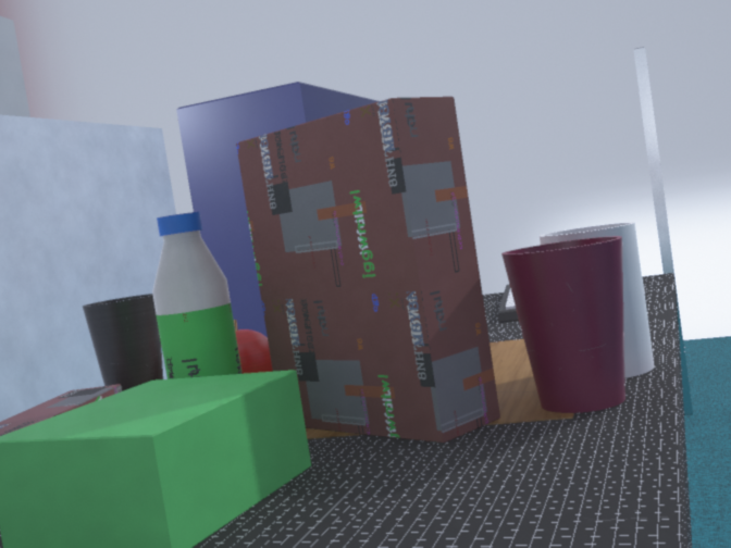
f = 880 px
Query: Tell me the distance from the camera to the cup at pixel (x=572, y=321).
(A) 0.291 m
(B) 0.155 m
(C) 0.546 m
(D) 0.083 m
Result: (C) 0.546 m
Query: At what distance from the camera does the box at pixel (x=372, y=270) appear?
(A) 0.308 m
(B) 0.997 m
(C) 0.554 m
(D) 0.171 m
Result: (C) 0.554 m
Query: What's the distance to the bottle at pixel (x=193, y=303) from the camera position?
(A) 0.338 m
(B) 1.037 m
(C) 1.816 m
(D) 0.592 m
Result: (D) 0.592 m
